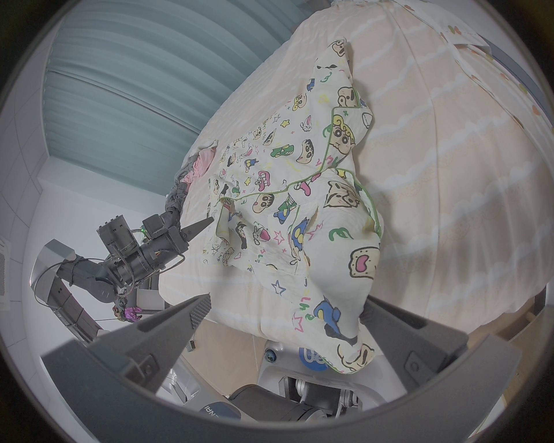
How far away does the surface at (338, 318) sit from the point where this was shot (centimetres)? 7.7 centimetres.
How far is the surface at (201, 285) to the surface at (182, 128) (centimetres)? 174.4 centimetres.
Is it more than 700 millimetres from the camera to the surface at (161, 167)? Yep.
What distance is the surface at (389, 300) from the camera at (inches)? 4.8 inches.
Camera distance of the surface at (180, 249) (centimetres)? 25.1 centimetres.
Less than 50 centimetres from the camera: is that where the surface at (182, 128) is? Nope.
